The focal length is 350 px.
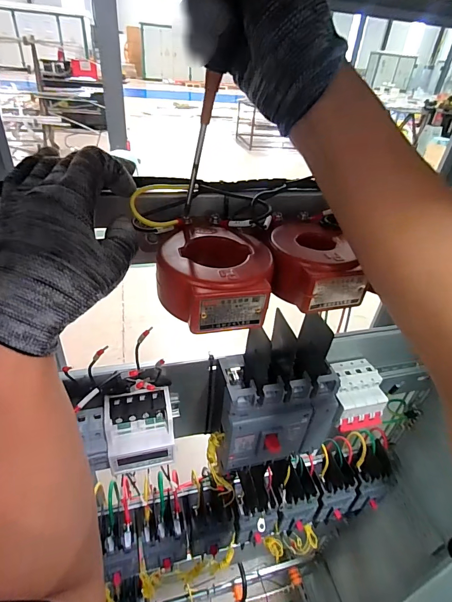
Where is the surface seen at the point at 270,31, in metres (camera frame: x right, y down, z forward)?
(0.024, -0.150, 0.193)

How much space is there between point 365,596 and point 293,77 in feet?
4.166

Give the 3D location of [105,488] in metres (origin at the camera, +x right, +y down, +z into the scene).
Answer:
(-0.198, 0.309, 0.572)

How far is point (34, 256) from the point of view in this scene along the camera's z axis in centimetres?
21.4

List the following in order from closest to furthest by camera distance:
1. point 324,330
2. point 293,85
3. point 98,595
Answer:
point 293,85 < point 98,595 < point 324,330

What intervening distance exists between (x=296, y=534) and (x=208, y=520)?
0.267 meters

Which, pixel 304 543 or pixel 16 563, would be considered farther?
pixel 304 543

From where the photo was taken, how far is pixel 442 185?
211 millimetres

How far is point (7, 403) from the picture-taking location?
216 millimetres

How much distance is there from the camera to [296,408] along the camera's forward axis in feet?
1.398

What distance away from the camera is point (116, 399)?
41.6 centimetres

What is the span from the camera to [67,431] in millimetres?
254

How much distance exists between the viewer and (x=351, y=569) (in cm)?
100.0

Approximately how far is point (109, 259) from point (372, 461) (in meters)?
0.668

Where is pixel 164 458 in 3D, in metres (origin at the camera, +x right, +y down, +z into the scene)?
(-0.074, 0.189, 0.417)

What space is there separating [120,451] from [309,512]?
17.51 inches

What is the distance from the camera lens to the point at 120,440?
39.7 cm

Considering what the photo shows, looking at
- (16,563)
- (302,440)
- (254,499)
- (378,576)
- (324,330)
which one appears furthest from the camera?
(378,576)

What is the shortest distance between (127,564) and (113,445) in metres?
0.324

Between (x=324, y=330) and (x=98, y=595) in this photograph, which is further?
(x=324, y=330)

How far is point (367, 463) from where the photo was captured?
26.77 inches

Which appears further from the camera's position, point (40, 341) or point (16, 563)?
point (16, 563)

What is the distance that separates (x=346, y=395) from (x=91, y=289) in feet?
1.238
